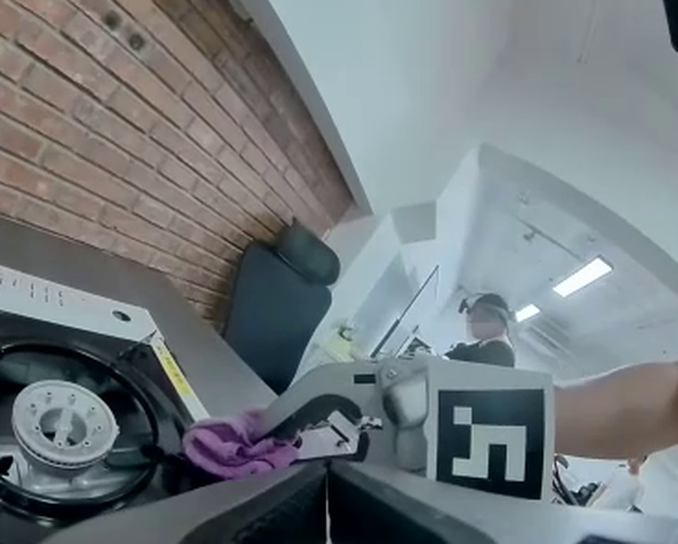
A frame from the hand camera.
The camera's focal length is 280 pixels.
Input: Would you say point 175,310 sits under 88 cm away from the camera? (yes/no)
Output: Yes
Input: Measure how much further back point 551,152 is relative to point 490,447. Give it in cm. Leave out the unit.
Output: 116.8
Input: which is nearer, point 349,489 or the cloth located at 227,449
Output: point 349,489
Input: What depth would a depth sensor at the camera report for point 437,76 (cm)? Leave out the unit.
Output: 113.9
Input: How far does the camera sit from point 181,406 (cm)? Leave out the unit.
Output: 20.2
